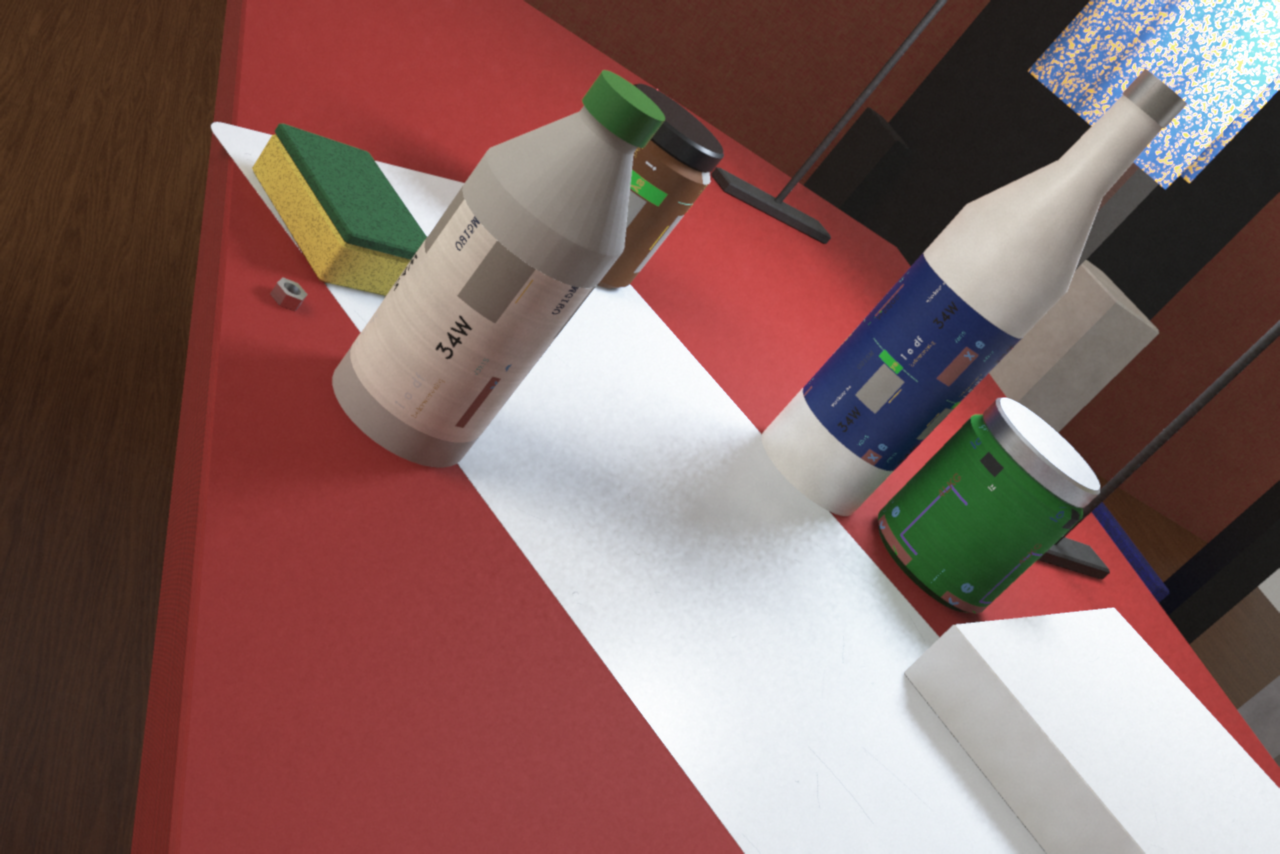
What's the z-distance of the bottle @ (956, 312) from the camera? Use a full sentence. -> The bottle @ (956, 312) has a depth from the camera of 730 mm.
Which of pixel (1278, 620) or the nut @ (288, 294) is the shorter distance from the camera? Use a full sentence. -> Out of pixel (1278, 620) and the nut @ (288, 294), closest to the camera is the nut @ (288, 294).
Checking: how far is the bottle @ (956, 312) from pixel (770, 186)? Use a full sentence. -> As the crow flies, the bottle @ (956, 312) to pixel (770, 186) is 699 mm.
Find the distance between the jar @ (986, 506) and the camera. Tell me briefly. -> The jar @ (986, 506) lies at roughly 761 mm from the camera.
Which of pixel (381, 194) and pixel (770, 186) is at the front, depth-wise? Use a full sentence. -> Comparing pixel (381, 194) and pixel (770, 186), the smaller distance from the camera belongs to pixel (381, 194).
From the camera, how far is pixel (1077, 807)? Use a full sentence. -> The distance from the camera to pixel (1077, 807) comes out to 623 mm.
